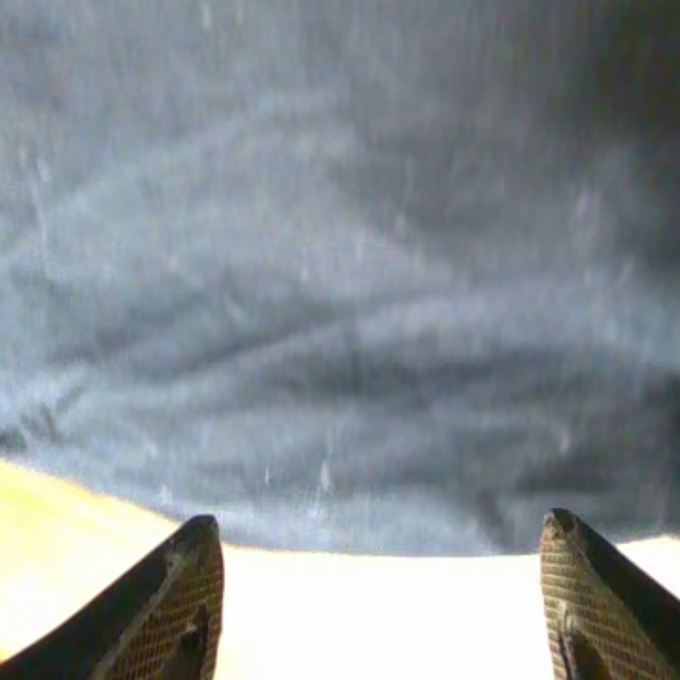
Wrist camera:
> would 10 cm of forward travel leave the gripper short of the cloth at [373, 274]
no
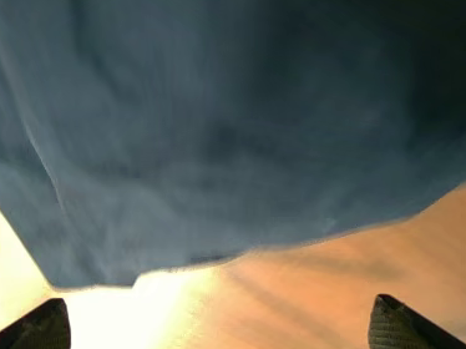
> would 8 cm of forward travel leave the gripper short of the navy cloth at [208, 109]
yes
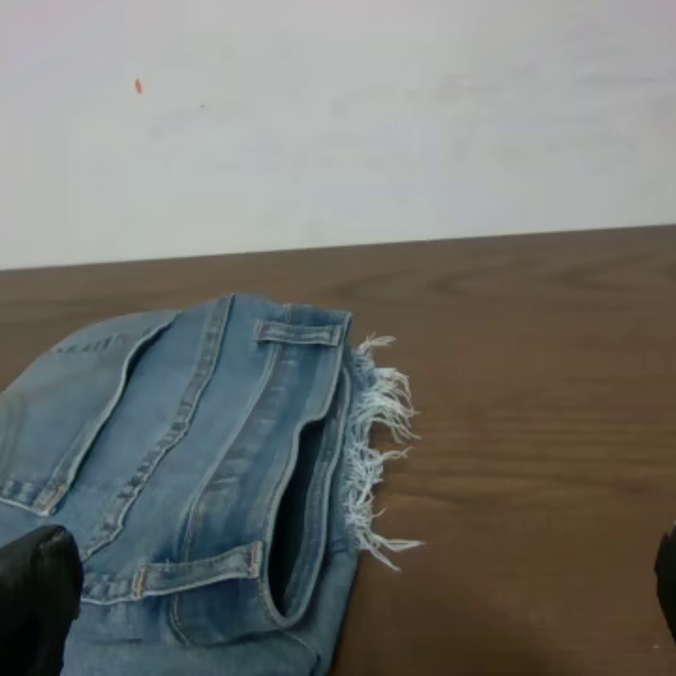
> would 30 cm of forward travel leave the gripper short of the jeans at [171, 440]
no
